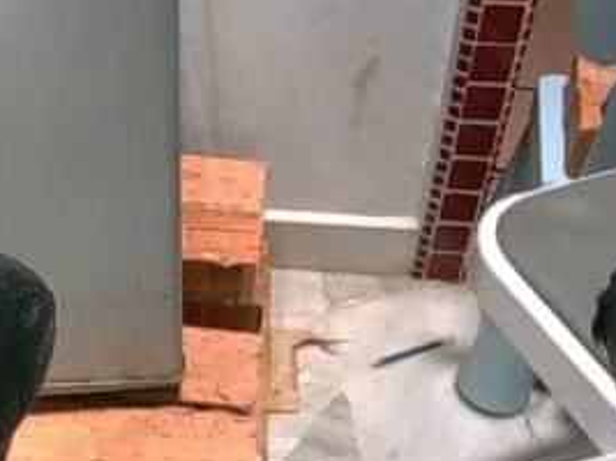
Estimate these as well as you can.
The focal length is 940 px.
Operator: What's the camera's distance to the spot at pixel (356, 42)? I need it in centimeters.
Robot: 106cm.
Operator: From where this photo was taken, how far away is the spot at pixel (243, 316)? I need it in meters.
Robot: 1.02m.
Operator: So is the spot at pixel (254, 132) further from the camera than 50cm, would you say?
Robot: Yes.
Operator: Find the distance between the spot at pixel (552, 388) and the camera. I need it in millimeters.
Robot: 617mm.
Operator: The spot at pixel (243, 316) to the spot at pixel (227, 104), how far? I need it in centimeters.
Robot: 27cm.
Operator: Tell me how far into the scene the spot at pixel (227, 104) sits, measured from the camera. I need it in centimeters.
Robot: 111cm.
